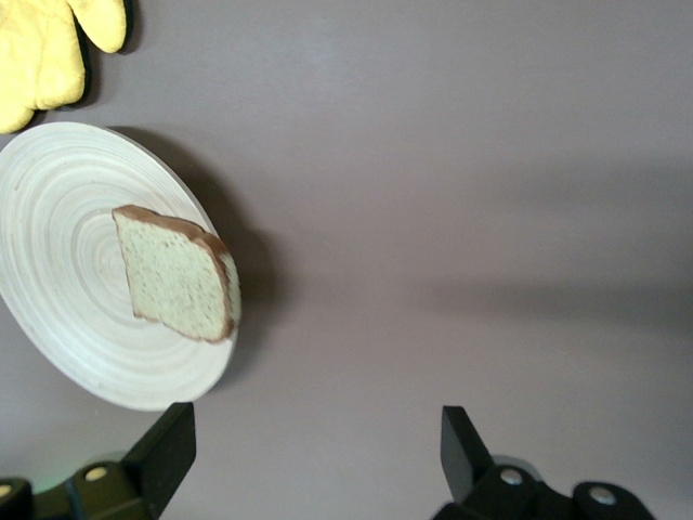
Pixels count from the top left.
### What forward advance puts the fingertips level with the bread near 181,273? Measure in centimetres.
Approximately 21.0 centimetres.

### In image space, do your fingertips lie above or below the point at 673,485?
Above.

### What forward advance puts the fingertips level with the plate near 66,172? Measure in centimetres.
Approximately 24.8 centimetres.

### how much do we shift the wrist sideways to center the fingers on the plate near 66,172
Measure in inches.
Left by 10.1 inches.

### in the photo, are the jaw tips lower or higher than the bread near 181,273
Lower.

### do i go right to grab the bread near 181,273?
No.

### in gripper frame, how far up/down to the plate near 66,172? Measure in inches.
Up by 4.6 inches.

